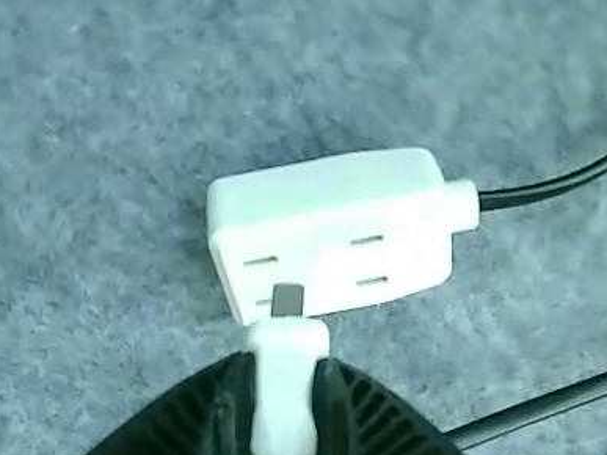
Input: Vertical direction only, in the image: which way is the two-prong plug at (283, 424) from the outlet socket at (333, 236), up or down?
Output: down
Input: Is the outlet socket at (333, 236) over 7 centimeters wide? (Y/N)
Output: N
